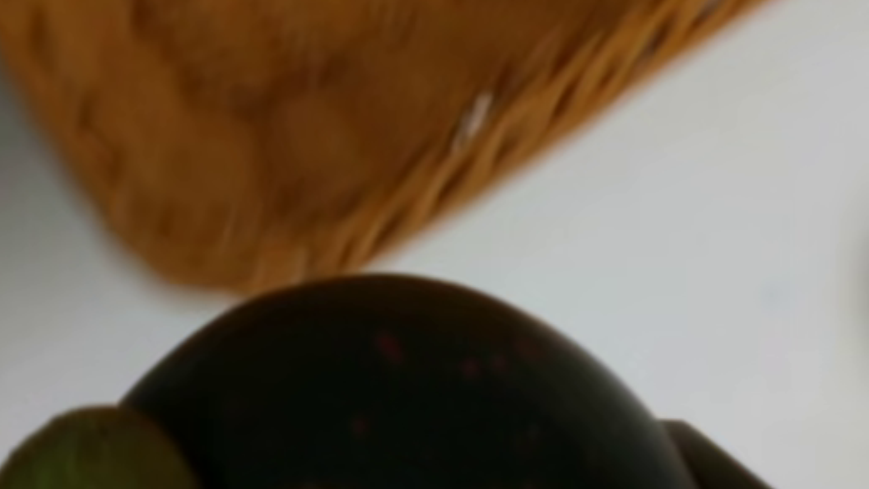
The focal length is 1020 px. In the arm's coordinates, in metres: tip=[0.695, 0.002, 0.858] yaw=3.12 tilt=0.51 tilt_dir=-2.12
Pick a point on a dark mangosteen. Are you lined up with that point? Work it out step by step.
Dark mangosteen: pixel (442, 431)
Where the gripper would land: (367, 457)
Gap right in the image: about -0.006 m (measured parallel to the ground, though from here the point appears right of the landing spot)
Gap up in the image: about 0.011 m
Image right, in the arm's axes = (cos(yaw), sin(yaw)) = (cos(3.12), sin(3.12)) = (-1.000, 0.022)
Image up, in the arm's axes = (-sin(yaw), cos(yaw)) = (-0.022, -1.000)
Move = gap right * image right + gap up * image up = -0.006 * (-1.000, 0.022) + 0.011 * (-0.022, -1.000) = (0.006, -0.011) m
Goal = tip + move = (0.695, 0.002) + (0.006, -0.011) = (0.701, -0.009) m
Distance to move = sqrt(0.006^2 + (-0.011)^2) = 0.013 m
Lined up (within 0.02 m)? 0.013 < 0.02, so yes
